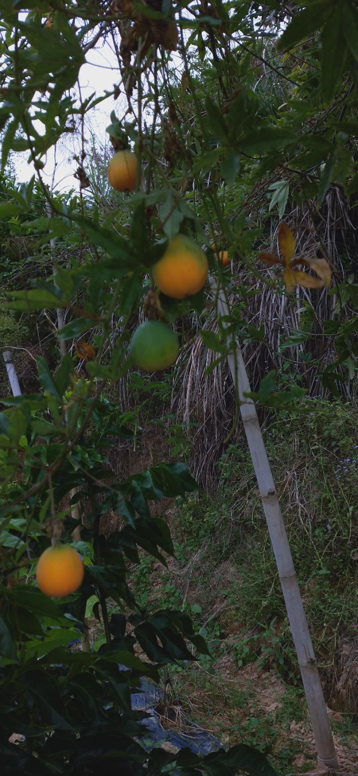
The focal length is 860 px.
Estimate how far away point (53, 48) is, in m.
1.094
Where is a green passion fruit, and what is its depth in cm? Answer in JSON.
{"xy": [154, 346], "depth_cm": 101.0}
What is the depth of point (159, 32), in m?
1.043
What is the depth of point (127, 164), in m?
1.153
